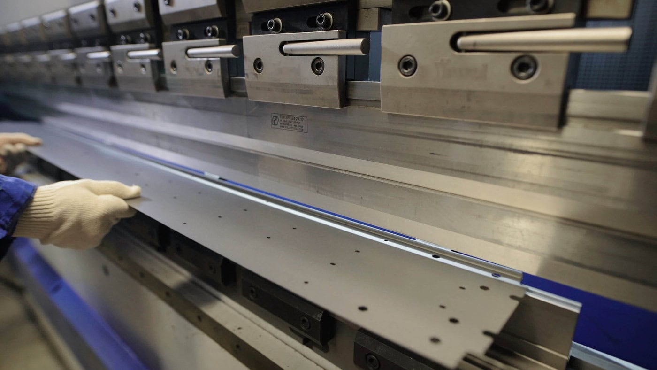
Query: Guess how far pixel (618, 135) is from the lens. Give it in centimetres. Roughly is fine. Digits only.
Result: 33
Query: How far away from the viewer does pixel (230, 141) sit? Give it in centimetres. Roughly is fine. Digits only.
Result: 65
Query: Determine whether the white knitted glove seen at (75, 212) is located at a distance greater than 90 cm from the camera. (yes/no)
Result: no
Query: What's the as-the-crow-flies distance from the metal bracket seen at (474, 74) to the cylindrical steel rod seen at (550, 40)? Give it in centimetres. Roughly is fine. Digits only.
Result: 6
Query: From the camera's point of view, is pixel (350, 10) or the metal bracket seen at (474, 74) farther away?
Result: pixel (350, 10)
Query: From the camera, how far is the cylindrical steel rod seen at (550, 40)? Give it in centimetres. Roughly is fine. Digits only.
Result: 31
